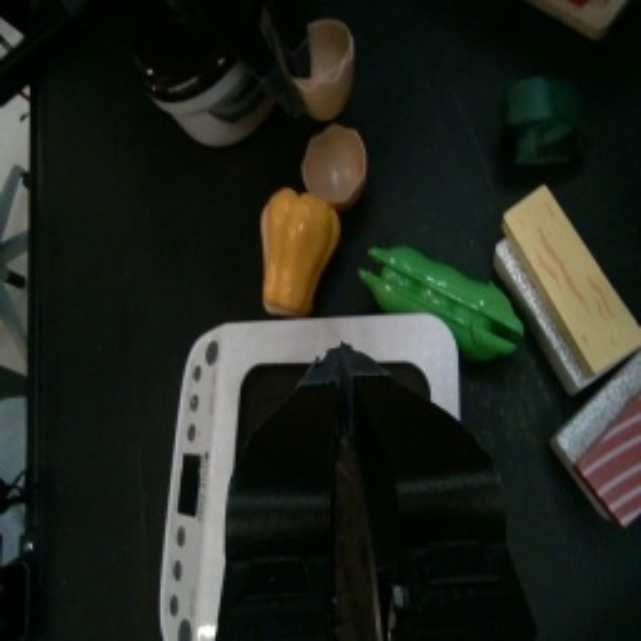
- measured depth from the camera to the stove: 26 cm
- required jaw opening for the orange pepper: 5 cm
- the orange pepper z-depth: 25 cm
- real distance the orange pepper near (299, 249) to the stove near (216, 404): 9 cm
